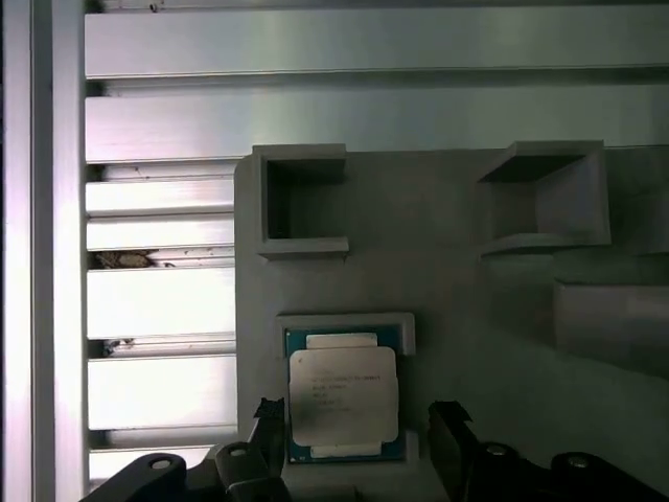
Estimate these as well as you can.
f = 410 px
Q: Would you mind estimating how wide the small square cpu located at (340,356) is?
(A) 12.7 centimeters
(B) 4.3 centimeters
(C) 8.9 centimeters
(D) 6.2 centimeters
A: (B) 4.3 centimeters
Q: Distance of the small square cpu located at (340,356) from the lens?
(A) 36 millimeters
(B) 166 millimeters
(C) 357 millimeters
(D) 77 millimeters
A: (B) 166 millimeters
